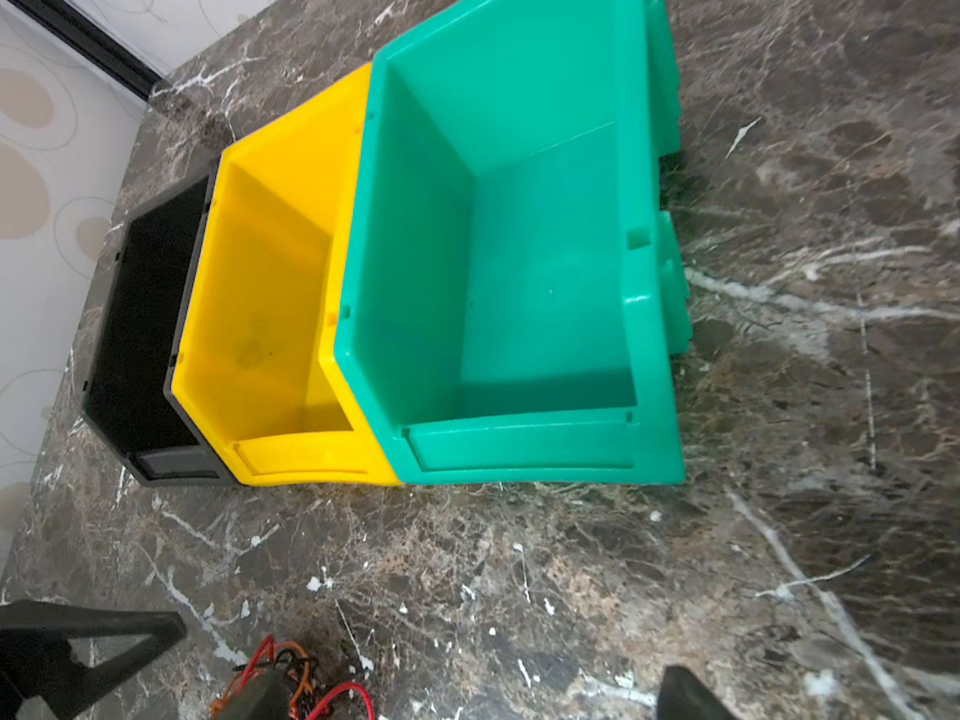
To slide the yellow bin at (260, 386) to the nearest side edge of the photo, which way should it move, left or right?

left

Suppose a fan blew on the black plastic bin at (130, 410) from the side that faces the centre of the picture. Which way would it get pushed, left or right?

left

